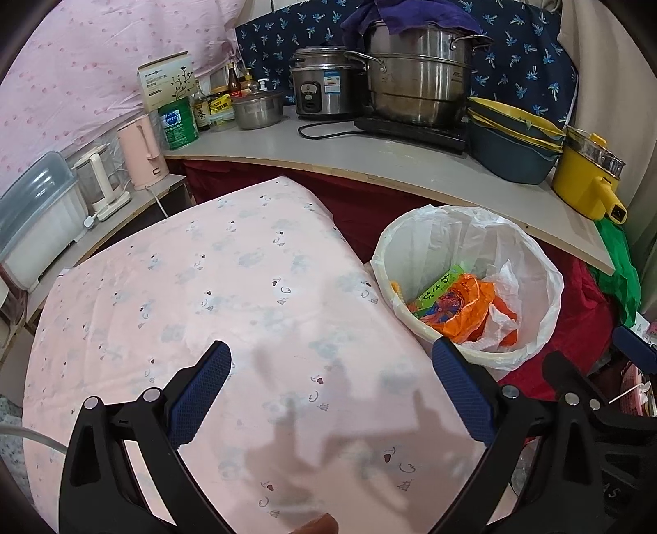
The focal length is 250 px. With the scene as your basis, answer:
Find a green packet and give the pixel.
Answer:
(439, 287)

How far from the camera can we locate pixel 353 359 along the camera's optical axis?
0.706 ft

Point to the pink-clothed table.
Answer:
(205,295)

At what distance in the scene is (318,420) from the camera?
17.9cm

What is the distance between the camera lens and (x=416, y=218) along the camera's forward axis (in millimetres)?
342

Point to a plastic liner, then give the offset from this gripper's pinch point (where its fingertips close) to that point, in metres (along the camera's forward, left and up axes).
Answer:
(533,254), offset (0.136, -0.284, 0.051)

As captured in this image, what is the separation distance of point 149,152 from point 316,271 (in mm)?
742

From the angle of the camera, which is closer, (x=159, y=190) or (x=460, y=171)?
(x=460, y=171)

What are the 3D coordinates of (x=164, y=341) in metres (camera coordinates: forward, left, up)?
(0.239, 0.192, -0.087)

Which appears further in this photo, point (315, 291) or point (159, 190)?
point (159, 190)

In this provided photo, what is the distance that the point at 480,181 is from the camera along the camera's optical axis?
1.292ft

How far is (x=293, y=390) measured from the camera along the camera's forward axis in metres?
0.199

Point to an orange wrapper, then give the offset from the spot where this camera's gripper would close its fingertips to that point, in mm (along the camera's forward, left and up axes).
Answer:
(455, 312), offset (152, -157, -22)

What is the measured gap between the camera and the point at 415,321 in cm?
22.0

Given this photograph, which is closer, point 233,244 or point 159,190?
point 233,244

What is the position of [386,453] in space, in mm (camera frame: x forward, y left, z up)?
(153, -44, -144)

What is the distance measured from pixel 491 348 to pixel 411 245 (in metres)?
0.191

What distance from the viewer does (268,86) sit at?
968mm

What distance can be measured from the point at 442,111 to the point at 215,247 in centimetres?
56.4

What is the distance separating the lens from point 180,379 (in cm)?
7.5

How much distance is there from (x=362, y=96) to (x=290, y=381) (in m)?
0.838
